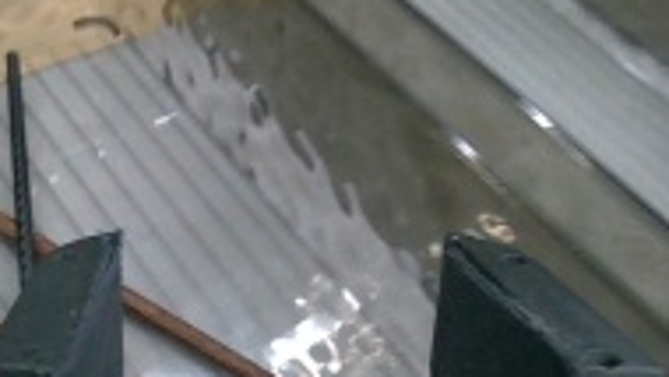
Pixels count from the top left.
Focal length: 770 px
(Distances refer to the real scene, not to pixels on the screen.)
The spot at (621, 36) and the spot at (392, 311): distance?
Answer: 18.6 cm
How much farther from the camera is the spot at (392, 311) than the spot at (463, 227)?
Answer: 3.7 cm
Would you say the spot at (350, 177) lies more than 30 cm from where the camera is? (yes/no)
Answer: no
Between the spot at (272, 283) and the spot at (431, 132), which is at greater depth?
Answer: the spot at (272, 283)
